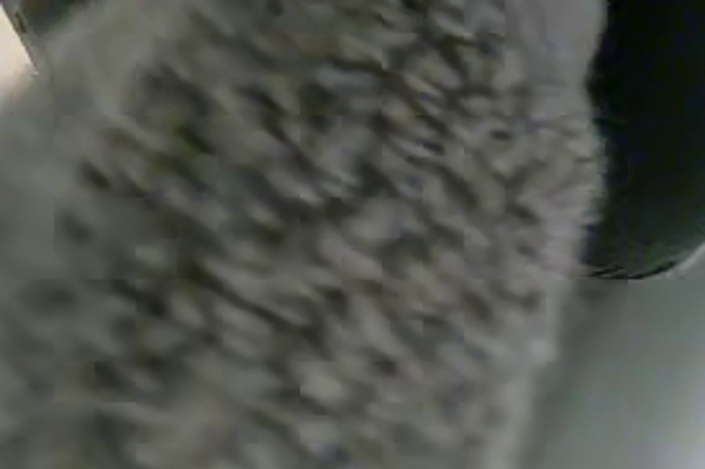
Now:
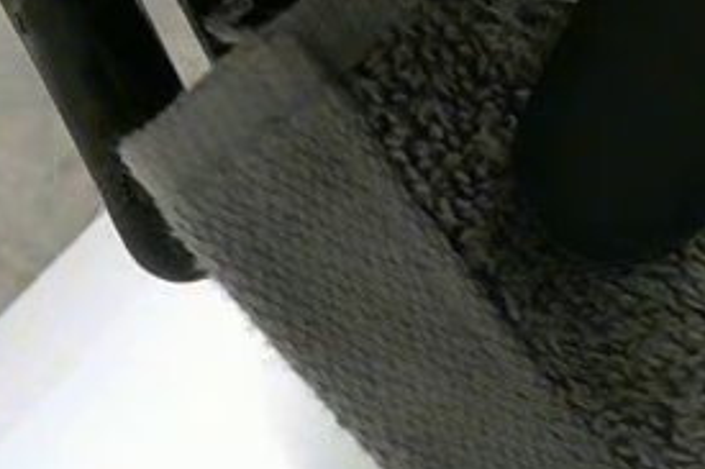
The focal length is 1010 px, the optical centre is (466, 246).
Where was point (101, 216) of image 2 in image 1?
hidden
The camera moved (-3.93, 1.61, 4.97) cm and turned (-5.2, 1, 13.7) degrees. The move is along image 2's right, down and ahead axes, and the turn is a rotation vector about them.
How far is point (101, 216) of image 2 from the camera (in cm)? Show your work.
Same point in image 1: hidden, so can't triangulate
Depth by eye ≈ 54.1 cm
